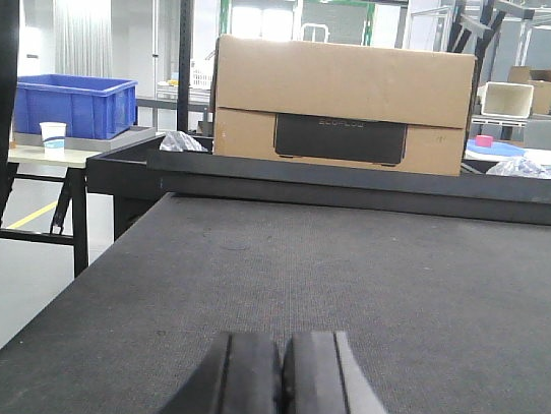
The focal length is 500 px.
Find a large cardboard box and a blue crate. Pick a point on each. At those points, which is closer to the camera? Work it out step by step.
Large cardboard box: pixel (306, 102), depth ≈ 88.5 cm
Blue crate: pixel (96, 107), depth ≈ 125.1 cm
Depths: 88.5 < 125.1
Closer to the camera: large cardboard box
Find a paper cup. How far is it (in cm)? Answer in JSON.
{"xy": [53, 131], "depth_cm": 125.5}
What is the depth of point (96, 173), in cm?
112.1
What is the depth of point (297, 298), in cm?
54.0
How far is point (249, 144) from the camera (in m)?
0.90
